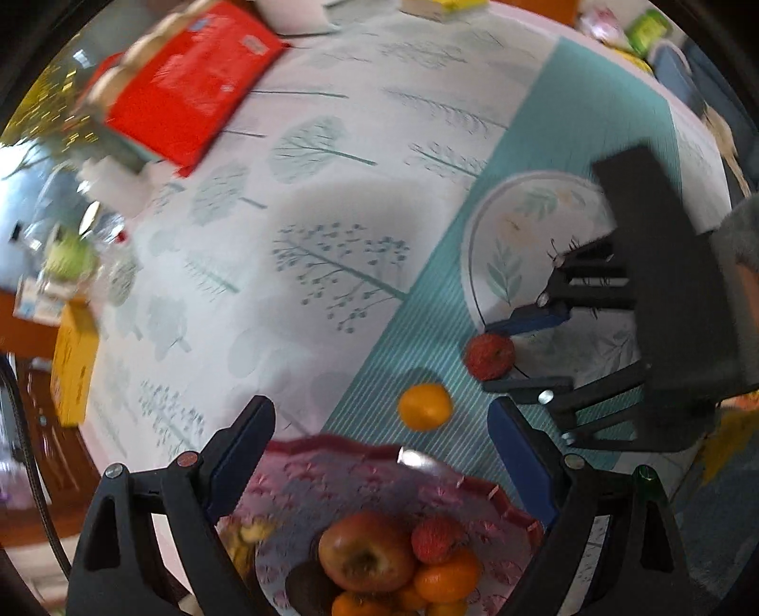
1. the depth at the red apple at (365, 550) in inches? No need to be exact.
5 inches.
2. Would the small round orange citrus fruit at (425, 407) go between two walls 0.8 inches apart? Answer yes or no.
No.
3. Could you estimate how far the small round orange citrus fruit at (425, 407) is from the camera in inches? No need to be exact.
7 inches.
